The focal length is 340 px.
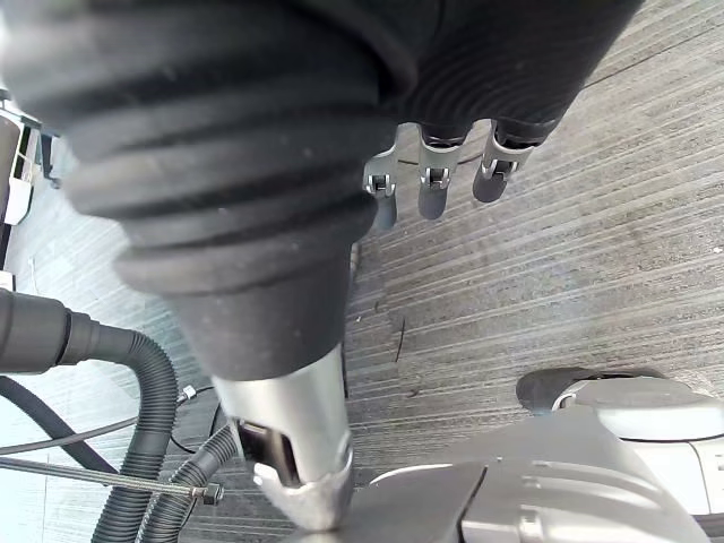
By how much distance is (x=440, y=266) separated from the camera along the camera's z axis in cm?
66.2

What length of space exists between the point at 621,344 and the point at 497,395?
0.648 feet

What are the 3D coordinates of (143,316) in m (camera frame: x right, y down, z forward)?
(-0.708, 0.104, 1.147)

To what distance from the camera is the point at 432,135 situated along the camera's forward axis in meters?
0.127

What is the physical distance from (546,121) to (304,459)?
0.384 ft

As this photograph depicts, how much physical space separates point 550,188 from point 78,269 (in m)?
1.758

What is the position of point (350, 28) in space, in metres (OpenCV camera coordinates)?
(0.000, -0.036, 0.048)

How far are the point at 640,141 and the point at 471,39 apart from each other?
26.07 inches

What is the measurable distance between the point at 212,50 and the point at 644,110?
73.7cm

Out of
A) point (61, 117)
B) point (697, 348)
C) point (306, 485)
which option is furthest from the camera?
point (697, 348)

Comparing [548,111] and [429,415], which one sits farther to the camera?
[429,415]

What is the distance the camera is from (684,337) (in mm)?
470

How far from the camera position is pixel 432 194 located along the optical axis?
18.4cm

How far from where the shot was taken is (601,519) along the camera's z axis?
3.60 inches

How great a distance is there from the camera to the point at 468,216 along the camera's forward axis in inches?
25.59

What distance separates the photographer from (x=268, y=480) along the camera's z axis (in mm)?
71

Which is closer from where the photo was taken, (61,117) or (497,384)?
(61,117)

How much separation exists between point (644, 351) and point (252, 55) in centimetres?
63.6

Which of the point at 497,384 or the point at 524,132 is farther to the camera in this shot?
the point at 497,384

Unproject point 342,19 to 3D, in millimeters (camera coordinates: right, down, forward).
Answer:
(-1, -36, 46)

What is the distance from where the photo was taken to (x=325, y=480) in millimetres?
74

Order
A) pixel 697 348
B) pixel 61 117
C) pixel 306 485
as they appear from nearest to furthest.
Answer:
pixel 61 117
pixel 306 485
pixel 697 348

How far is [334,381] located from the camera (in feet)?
0.245
